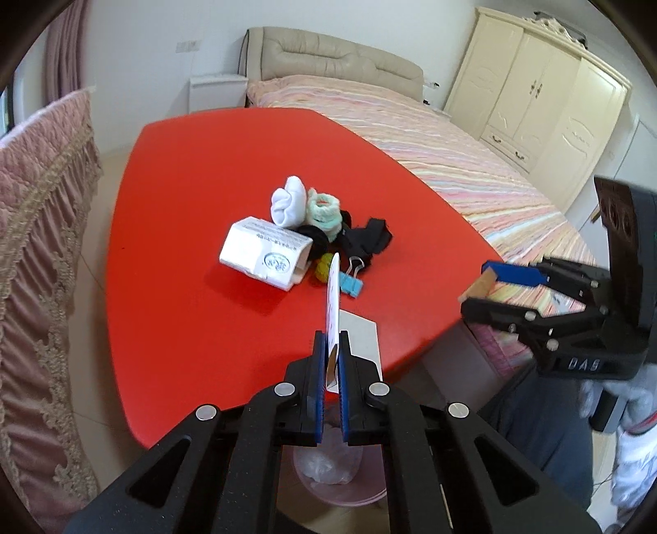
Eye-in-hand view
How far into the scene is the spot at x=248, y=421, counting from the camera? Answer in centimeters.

6.1 cm

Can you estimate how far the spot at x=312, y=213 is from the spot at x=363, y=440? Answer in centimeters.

19.8 cm

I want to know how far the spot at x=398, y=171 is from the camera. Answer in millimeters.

462 mm

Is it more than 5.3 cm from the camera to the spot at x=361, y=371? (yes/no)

yes

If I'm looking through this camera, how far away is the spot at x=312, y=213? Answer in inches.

9.0 in

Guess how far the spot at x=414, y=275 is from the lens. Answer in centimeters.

27.5 cm

